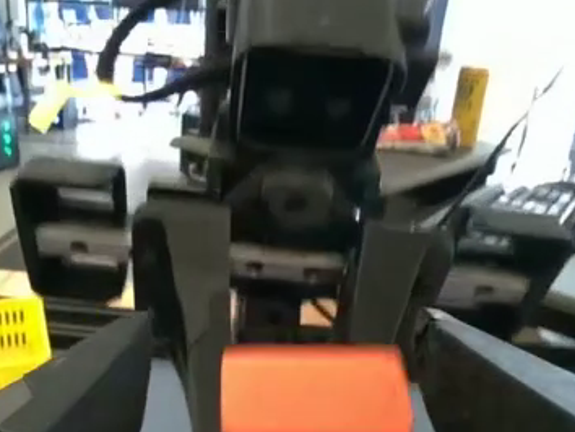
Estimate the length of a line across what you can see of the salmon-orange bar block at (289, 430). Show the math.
Actual size ≈ 2.9 cm
Edges: (221, 430), (411, 430)
Size in pixels = 411 − 221 = 190 px
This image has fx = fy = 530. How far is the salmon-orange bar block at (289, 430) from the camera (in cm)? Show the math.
Distance from the camera = focal length × actual size / size in pixels = 530 × 2.9 / 190 = 8.1 cm
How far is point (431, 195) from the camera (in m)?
0.862
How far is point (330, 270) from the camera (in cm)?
18.7
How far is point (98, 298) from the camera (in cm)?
20.5
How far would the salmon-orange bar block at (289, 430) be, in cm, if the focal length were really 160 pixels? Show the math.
Distance from the camera = focal length × actual size / size in pixels = 160 × 2.9 / 190 = 2.4 cm
